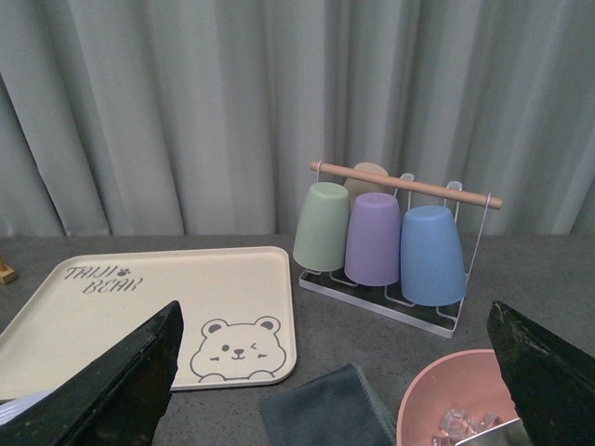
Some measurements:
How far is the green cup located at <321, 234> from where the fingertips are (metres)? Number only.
0.382
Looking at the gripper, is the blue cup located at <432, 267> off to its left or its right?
right
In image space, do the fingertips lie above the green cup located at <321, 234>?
no
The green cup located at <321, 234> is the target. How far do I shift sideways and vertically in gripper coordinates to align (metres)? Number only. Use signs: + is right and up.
0.021, -0.179
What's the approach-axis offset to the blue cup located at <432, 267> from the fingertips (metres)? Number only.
0.267
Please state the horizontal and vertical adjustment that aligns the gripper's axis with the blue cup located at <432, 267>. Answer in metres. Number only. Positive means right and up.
0.145, -0.180
